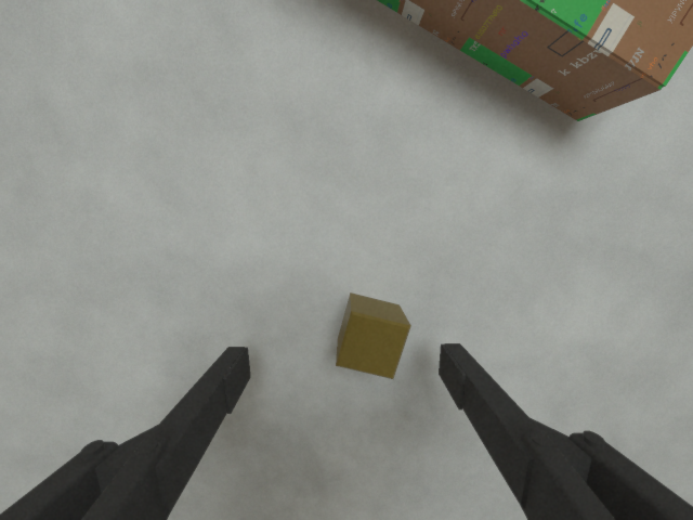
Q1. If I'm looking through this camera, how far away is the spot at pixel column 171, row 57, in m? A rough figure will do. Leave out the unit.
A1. 0.12

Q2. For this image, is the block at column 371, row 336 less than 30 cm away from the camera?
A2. Yes.

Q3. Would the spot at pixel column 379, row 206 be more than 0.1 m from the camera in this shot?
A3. Yes.

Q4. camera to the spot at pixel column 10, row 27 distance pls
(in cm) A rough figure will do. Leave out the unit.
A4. 12

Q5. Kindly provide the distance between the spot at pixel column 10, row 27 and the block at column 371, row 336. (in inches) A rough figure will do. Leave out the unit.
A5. 9

